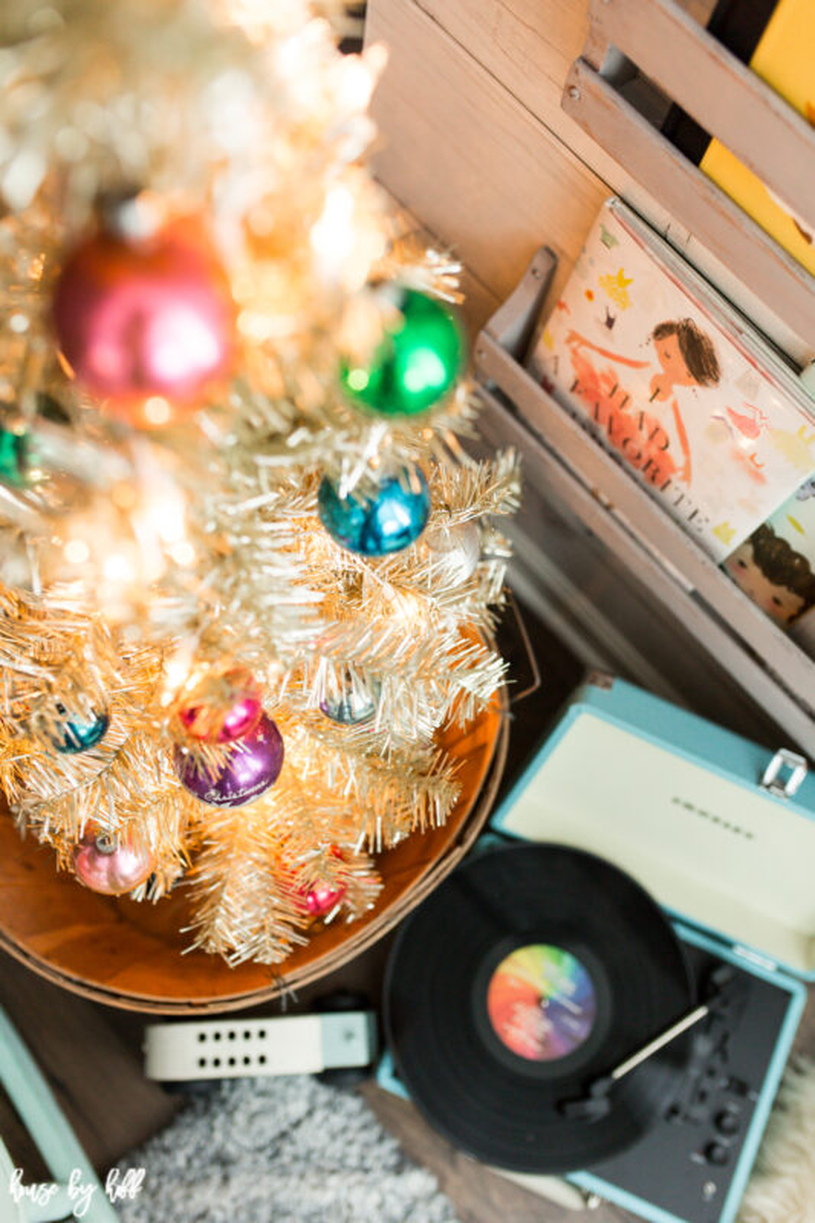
Question: Is the purple glass ornament at pixel (239,769) in excess of 1600 mm from the lens?
Answer: No.

Question: In the actual world, the blue glass ornament at pixel (376,514) is how far from the vinyl record at pixel (535,1006) (mm)?
Answer: Around 634 mm.

Question: Tell me the distance from the viewpoint to the vinyl record at pixel (535,1006). Measure in mm.
Answer: Around 1073 mm.

Question: The purple glass ornament at pixel (239,769) and the green glass ornament at pixel (410,360): distance (mm)?
Answer: Around 319 mm.

Question: Which of the green glass ornament at pixel (410,360) and the blue glass ornament at pixel (376,514) is at the front, depth-wise?
Answer: The green glass ornament.

